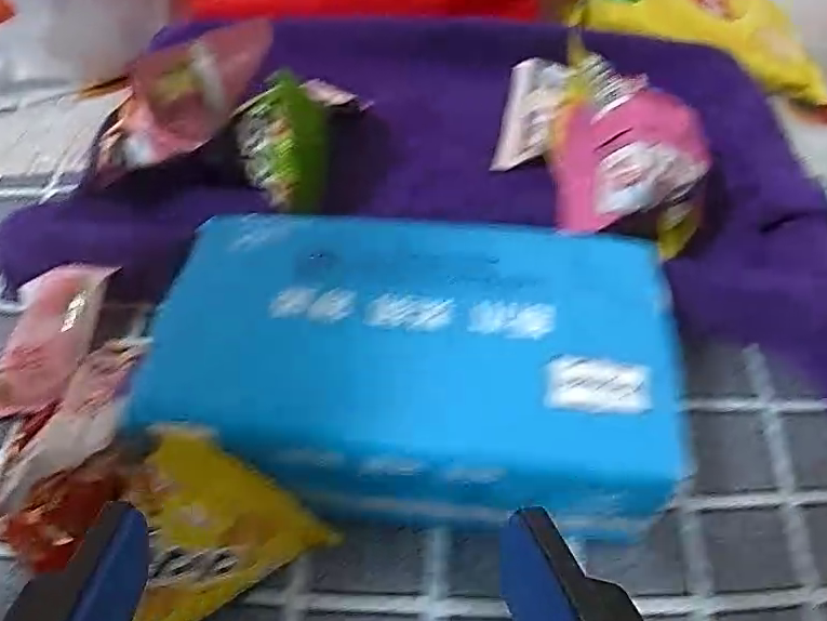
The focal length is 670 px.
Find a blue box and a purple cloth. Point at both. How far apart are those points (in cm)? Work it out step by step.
Blue box: pixel (408, 368), depth: about 17.6 cm
Purple cloth: pixel (440, 119), depth: about 34.0 cm
Gap in the image plane: about 13.3 cm
Depth gap = 34.0 - 17.6 = 16.4 cm
Straight-line distance = sqrt(gap in the image plane^2 + depth gap^2) = sqrt(13.3^2 + 16.4^2) = 21.1 cm
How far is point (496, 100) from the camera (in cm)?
34.4
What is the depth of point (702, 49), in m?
0.321
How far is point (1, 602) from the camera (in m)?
0.201
